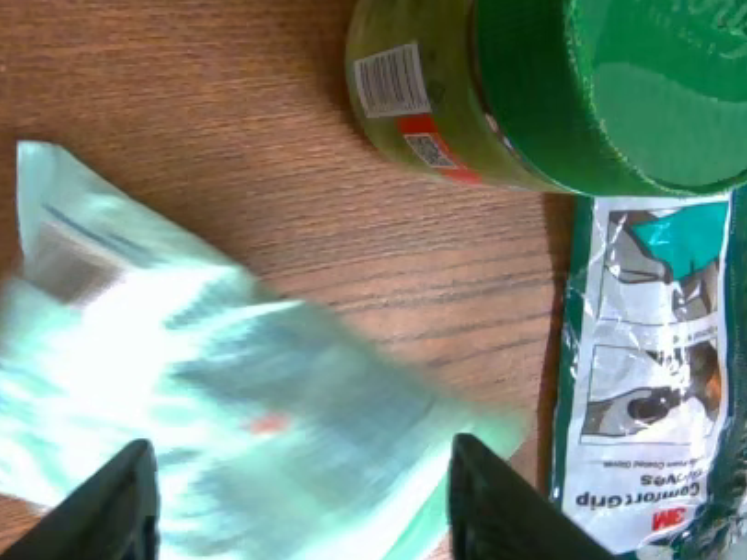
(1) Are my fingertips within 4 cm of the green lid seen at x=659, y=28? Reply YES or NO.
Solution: NO
